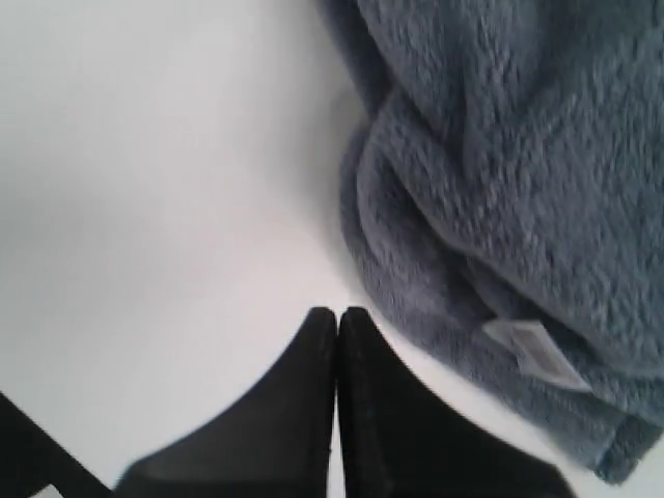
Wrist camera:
i need the depth for the towel at column 498, row 155
In cm, please.
Approximately 13.4 cm
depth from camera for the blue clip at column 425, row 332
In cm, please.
The camera can't see the blue clip from here.
